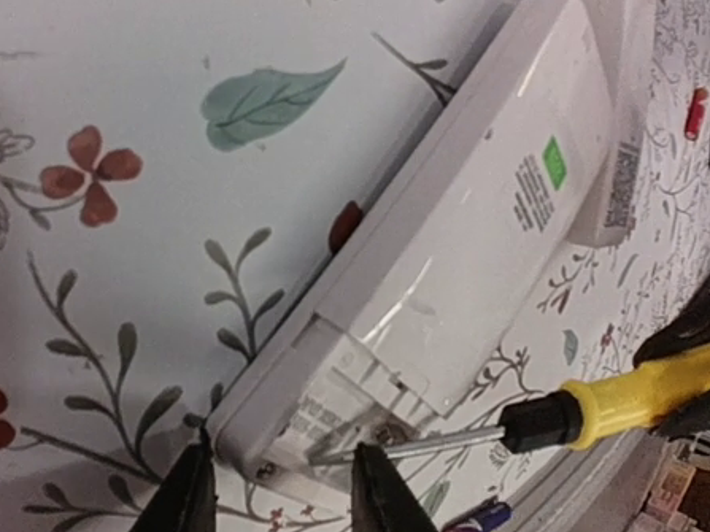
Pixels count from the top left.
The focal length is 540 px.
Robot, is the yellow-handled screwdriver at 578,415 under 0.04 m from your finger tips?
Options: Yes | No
No
